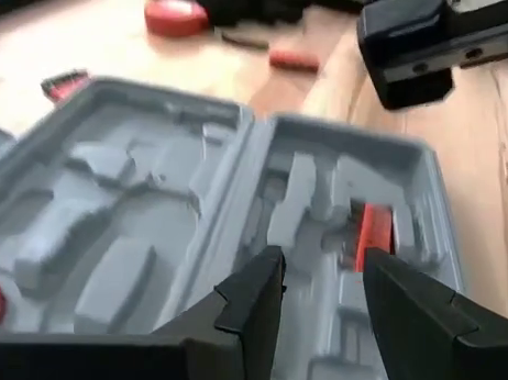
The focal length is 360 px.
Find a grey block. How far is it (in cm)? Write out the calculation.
Pixel: (112, 290)
Edge pixels: (91, 276), (137, 301)
Span in the image = sqrt((137 - 91)**2 + (301 - 276)**2) = 52 px
Actual span ~ 2.7 cm
Distance from the camera = focal length * actual span / span in the image = 360 * 2.7 / 52 = 18.7 cm
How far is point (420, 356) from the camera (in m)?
0.07
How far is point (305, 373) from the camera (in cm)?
15.6
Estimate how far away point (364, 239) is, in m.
0.20
